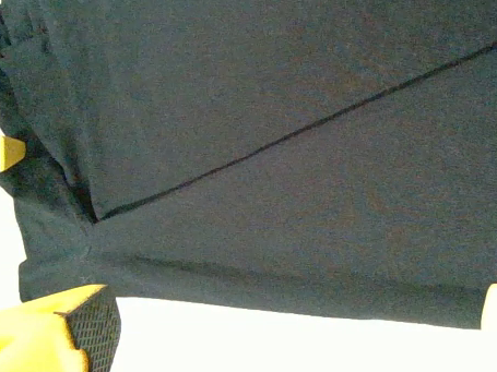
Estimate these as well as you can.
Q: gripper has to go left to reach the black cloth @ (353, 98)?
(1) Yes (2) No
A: (2) No
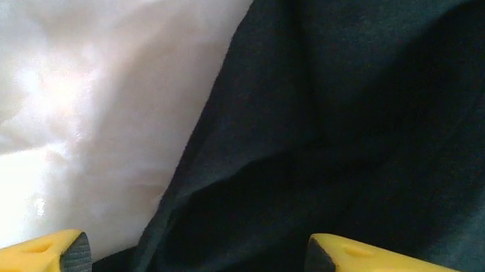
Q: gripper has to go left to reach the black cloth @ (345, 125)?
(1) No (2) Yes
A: (1) No
